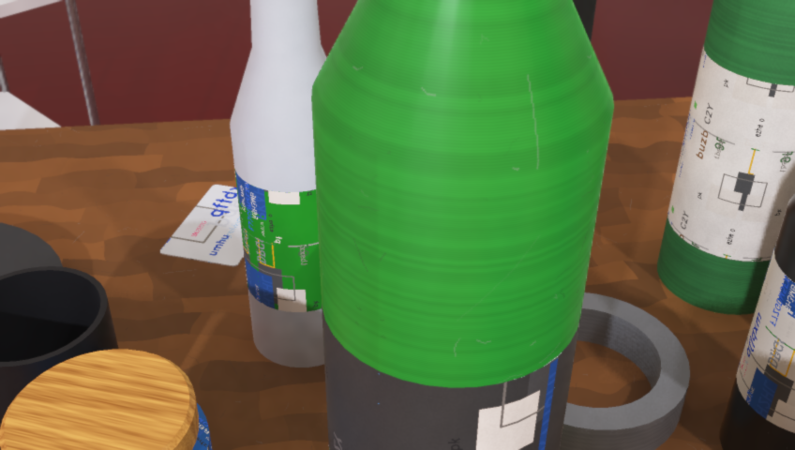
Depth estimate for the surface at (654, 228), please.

24.3 in

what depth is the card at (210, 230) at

24.0 in

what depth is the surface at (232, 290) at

22.0 in

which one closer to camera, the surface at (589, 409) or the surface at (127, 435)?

The surface at (127, 435)

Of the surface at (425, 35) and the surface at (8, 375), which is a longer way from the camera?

The surface at (8, 375)

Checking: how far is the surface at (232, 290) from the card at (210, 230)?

2.6 in

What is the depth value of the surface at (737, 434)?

17.4 in

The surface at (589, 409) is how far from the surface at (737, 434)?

2.8 in

